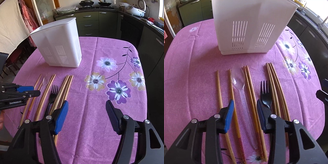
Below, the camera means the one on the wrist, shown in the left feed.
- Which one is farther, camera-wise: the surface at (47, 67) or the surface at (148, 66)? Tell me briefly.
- Looks like the surface at (148, 66).
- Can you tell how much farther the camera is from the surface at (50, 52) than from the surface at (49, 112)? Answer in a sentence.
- It's 1.2 inches deeper.
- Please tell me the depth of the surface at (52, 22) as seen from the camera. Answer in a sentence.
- The surface at (52, 22) sits about 7.1 inches away.
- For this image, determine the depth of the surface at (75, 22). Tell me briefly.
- About 6.4 inches.
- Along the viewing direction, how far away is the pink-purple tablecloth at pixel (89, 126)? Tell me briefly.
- Maybe 6.4 inches.
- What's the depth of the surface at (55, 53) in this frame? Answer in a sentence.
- The camera is 8.8 inches from the surface at (55, 53).
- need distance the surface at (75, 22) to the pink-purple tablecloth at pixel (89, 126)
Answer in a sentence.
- My estimate is 10.4 inches.
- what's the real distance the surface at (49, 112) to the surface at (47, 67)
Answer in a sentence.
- It comes to 7.3 inches.
